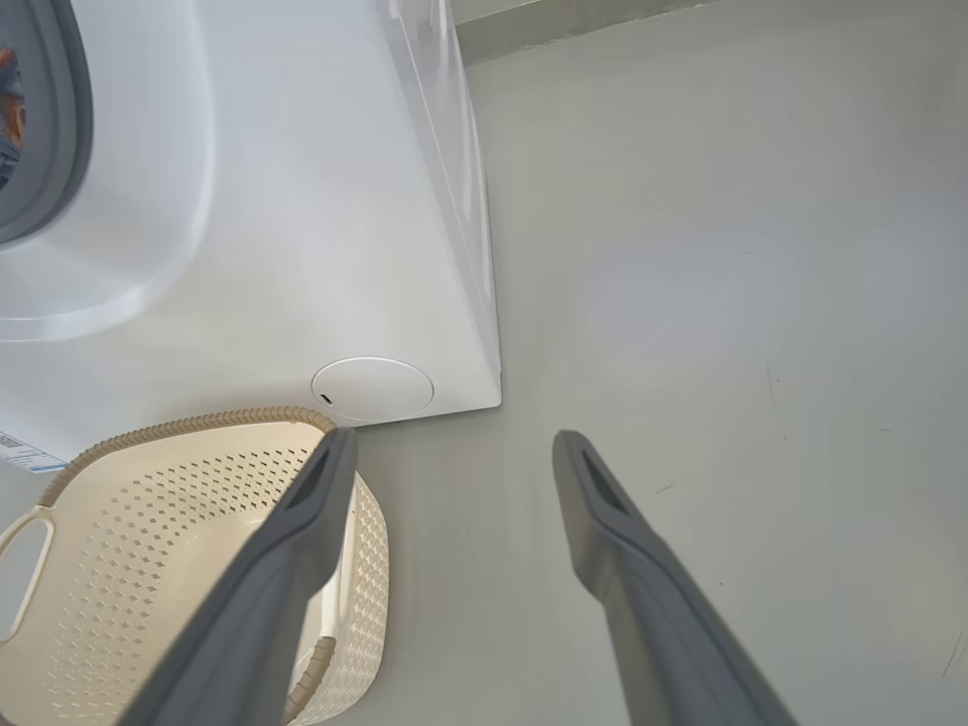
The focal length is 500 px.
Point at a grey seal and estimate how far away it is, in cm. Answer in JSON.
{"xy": [66, 151], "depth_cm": 25.9}
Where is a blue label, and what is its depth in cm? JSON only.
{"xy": [1, 444], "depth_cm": 50.1}
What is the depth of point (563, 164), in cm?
64.8
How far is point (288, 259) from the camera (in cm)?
30.2
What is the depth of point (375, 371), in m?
0.398
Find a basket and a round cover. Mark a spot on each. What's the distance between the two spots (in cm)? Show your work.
Basket: pixel (147, 525), depth ≈ 44.1 cm
Round cover: pixel (372, 389), depth ≈ 42.0 cm
Difference across the image ≈ 24.1 cm
Depth difference = 44.1 - 42.0 = 2.1 cm
Total distance = sqrt(difference across the image^2 + depth difference^2) = sqrt(24.1^2 + 2.1^2) = 24.2 cm
